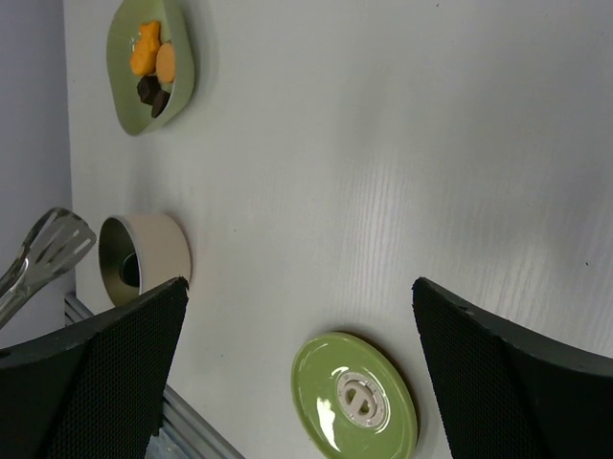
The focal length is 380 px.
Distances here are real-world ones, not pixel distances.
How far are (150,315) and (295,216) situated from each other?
8.25 inches

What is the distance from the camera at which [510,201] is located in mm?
210

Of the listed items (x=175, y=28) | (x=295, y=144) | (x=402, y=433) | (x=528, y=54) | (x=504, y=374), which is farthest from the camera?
(x=175, y=28)

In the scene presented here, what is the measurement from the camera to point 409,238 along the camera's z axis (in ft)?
0.830

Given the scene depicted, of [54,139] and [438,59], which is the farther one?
[54,139]

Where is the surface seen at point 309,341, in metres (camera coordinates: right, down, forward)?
(0.003, 0.090, 0.309)

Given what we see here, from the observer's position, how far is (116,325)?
9.8 cm

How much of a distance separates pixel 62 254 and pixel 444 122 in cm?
36.9

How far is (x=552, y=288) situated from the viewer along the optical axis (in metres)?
0.201

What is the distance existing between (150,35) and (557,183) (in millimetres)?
425

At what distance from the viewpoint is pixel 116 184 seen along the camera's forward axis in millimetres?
546

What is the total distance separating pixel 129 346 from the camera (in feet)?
0.344

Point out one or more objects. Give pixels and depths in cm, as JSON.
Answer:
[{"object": "green lid", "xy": [326, 382], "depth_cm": 30.8}, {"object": "pale green dish", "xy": [120, 38], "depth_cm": 44.1}]

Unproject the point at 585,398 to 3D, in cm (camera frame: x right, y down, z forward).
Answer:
(4.0, 2.4, 5.4)

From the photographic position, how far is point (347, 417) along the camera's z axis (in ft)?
0.974

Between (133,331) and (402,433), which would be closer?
(133,331)

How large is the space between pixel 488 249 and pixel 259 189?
0.664ft

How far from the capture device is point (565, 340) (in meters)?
0.200
